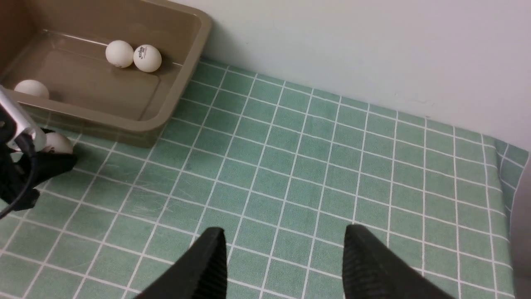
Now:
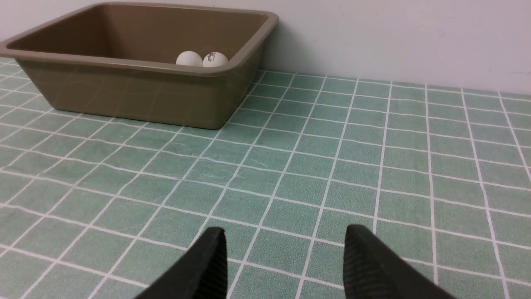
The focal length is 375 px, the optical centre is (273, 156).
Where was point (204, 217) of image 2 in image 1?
[138, 256]
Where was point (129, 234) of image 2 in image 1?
[79, 273]
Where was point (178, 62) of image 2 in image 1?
[108, 56]
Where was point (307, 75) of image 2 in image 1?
[238, 70]
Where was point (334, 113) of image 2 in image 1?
[256, 130]
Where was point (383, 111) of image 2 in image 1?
[298, 131]
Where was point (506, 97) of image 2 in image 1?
[401, 120]
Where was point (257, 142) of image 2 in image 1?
[185, 166]
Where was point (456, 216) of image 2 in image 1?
[327, 256]
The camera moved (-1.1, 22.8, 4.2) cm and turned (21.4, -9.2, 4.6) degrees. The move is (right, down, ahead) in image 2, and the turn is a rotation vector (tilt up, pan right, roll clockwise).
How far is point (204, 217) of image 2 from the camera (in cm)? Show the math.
In image 1: (138, 256)
Lens distortion: small
Without the rotation = (138, 256) rotated by (-21.4, 9.2, -4.6) degrees = (200, 433)
Disparity in y = 433 - 217 = 216 px
Pixels from centre = 433 - 156 = 277 px
Depth = (focal length · move down - pixels from centre · move ahead) / disparity = (375 · 22.8 - 277 · 4.2) / 216 = (8550 - 1163.4) / 216 = 7386.6 / 216 = 34.2 cm
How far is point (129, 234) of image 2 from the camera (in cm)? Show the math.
In image 1: (79, 273)
Lens distortion: small
Without the rotation = (79, 273) rotated by (-21.4, 9.2, -4.6) degrees = (135, 456)
Disparity in y = 456 - 234 = 222 px
Pixels from centre = 456 - 156 = 300 px
Depth = (focal length · move down - pixels from centre · move ahead) / disparity = (375 · 22.8 - 300 · 4.2) / 222 = (8550 - 1260) / 222 = 7290 / 222 = 32.8 cm
